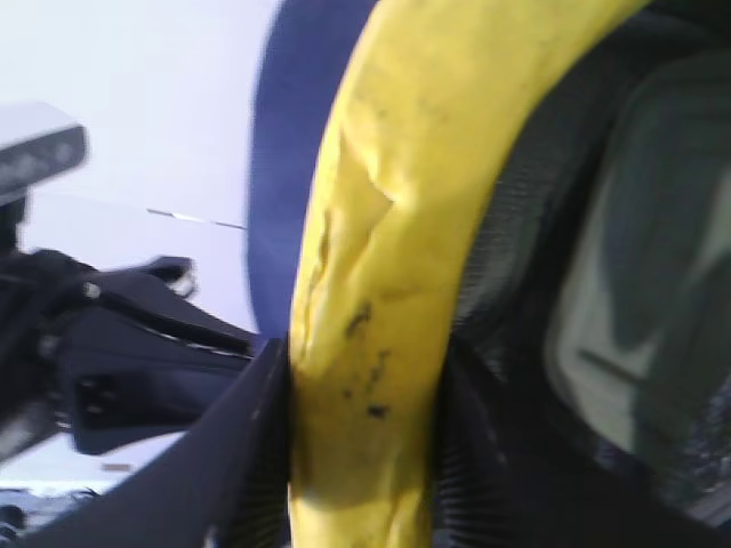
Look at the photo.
<question>How far is the spot at (384, 381) from where the picture was taken? Give it in meters. Return JSON.</question>
<answer>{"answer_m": 0.094}</answer>
<question>Where along the depth axis is the spot at (127, 156), counting from the camera? Give it in meters. Return JSON.</question>
<answer>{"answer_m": 0.749}</answer>
<question>What's the 3D distance the spot at (127, 156) to the spot at (384, 381)? Give it in meters. Return JSON.</question>
<answer>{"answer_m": 0.745}</answer>
<question>I need to know: is the spot at (431, 363) over 0.06 meters from the camera? Return JSON.</question>
<answer>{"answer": true}</answer>
<question>Measure the straight-line distance from the spot at (431, 363) to the spot at (237, 360). Give it in meters. Return JSON.</question>
<answer>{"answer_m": 0.129}</answer>
<question>What's the camera's distance to the spot at (344, 509)? Give it in meters. Return JSON.</question>
<answer>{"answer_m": 0.100}</answer>
